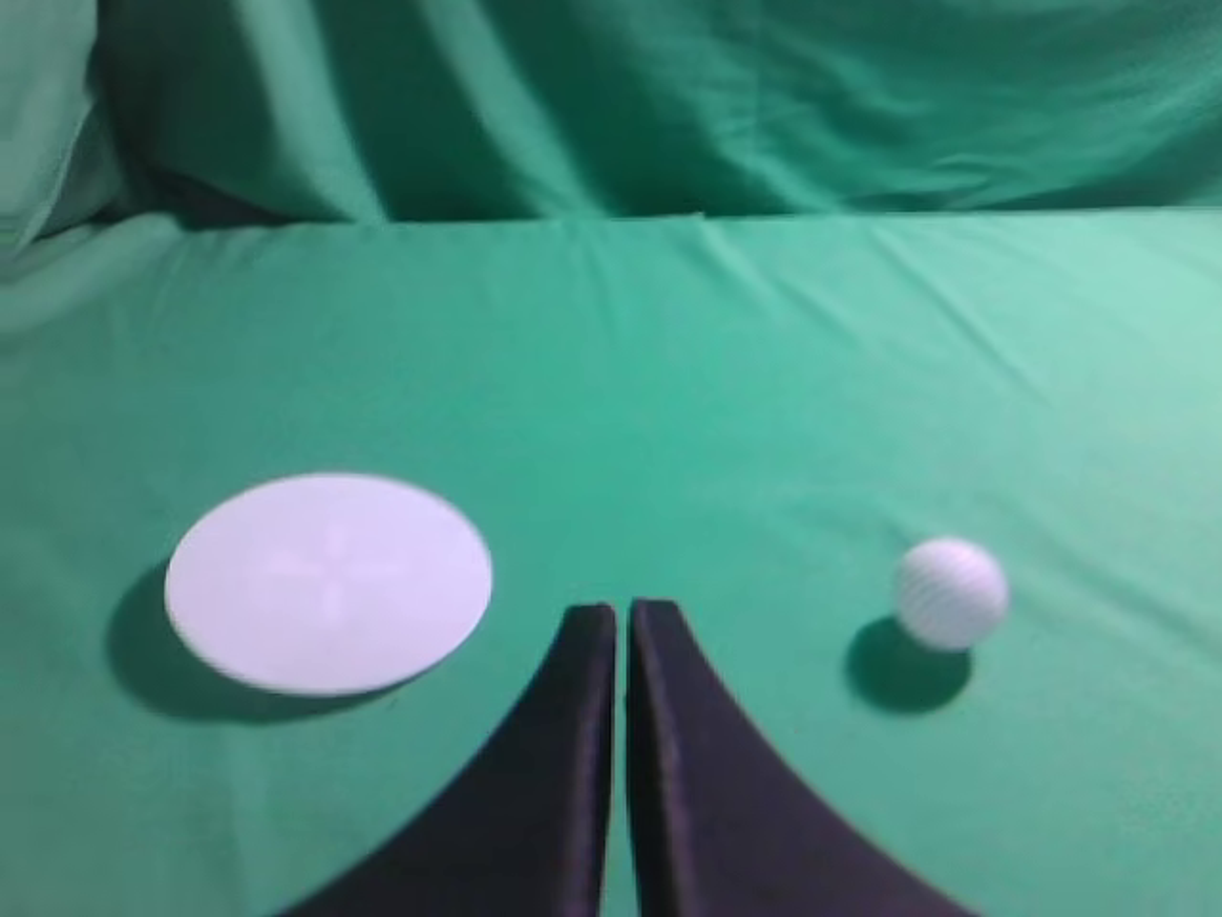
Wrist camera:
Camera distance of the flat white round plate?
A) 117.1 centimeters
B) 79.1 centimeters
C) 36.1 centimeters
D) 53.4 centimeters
C

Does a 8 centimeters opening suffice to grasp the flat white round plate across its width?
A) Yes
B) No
B

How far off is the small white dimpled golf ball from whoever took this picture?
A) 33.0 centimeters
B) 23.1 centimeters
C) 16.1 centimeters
A

